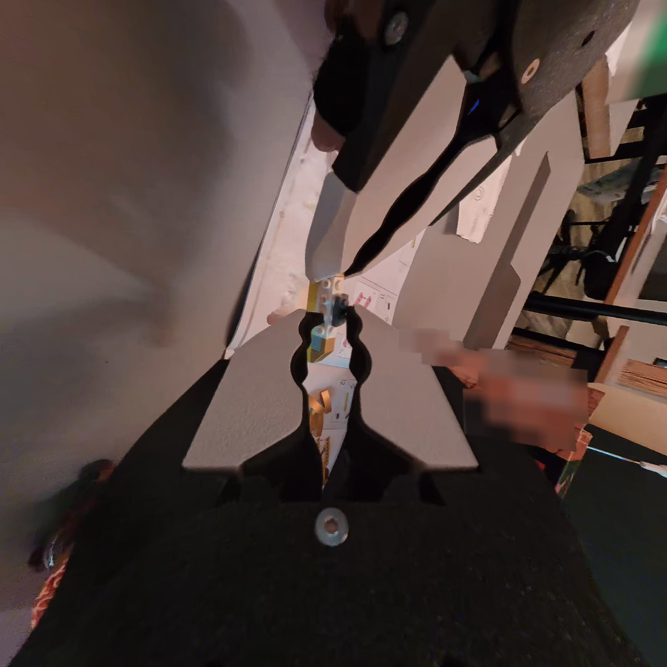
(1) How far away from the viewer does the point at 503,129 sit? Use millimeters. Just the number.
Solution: 109
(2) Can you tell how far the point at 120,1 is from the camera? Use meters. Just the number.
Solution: 0.133
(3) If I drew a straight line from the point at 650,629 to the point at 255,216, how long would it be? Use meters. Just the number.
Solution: 0.480
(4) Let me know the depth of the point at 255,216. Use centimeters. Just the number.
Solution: 20.1
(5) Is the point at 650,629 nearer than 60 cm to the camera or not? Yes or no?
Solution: Yes
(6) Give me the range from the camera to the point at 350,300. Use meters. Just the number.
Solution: 0.278
